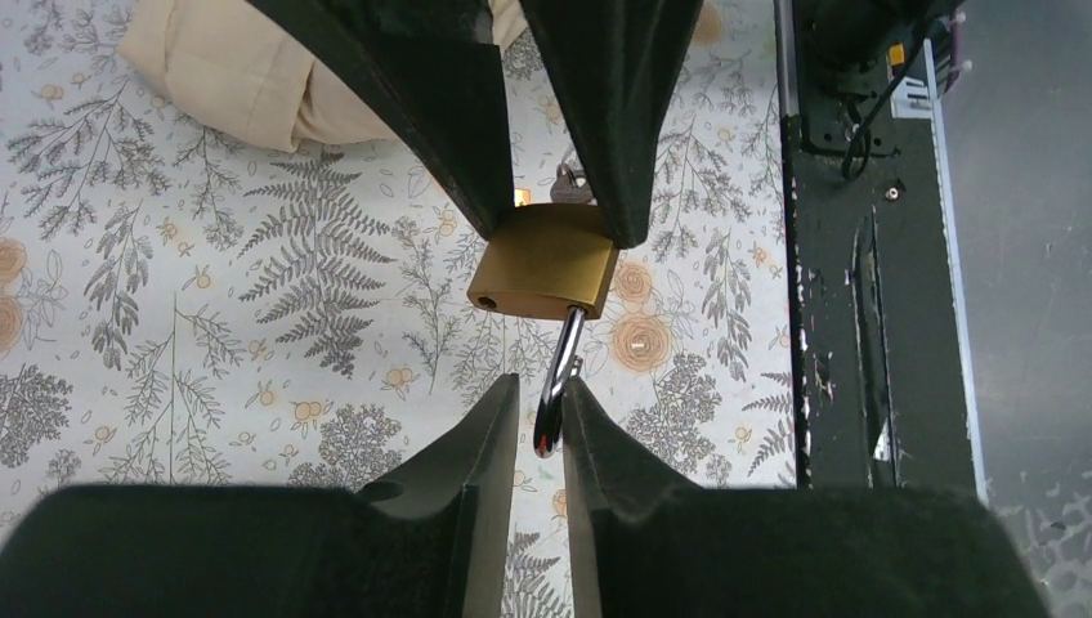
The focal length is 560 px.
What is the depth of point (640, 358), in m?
0.375
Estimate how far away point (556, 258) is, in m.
0.143
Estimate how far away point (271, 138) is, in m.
0.353
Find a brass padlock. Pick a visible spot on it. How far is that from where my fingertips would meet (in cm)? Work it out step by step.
Where the fingertips would meet: pixel (540, 384), depth ≈ 14.9 cm
Brass padlock: pixel (547, 263), depth ≈ 14.3 cm
Forward = object depth − fingertip depth = 14.3 − 14.9 = -0.6 cm
Right of the fingertips ≈ 0.2 cm
Down from the fingertips ≈ -3.2 cm
Distance = √(forward² + right² + down²) = √((-0.6)² + 0.2² + (-3.2)²) = 3.3 cm
